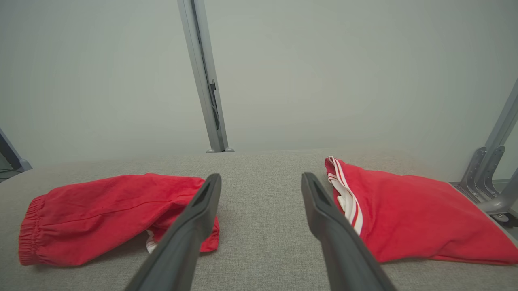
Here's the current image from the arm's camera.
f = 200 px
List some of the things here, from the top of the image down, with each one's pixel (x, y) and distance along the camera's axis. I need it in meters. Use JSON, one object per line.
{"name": "grey metal post", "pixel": [195, 25], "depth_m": 0.610}
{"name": "grey metal bracket", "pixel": [467, 185], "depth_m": 0.770}
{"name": "red folded clothing", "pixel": [396, 217], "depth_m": 0.247}
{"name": "red folded clothing", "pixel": [74, 224], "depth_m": 0.236}

